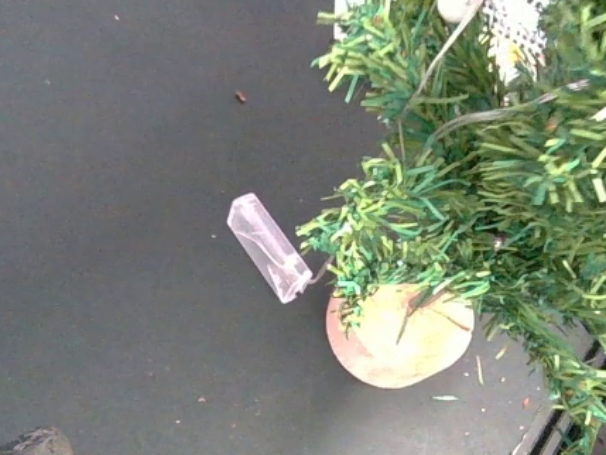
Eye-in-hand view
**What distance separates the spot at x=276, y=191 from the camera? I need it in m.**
Approximately 0.442 m.

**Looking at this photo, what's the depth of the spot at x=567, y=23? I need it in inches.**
Approximately 5.5 in.

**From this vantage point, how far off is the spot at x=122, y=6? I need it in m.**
Approximately 0.483 m.

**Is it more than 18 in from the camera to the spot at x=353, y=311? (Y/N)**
N.

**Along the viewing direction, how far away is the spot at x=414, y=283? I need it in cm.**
Approximately 22.3 cm.

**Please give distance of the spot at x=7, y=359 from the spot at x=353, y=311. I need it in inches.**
Approximately 9.9 in.

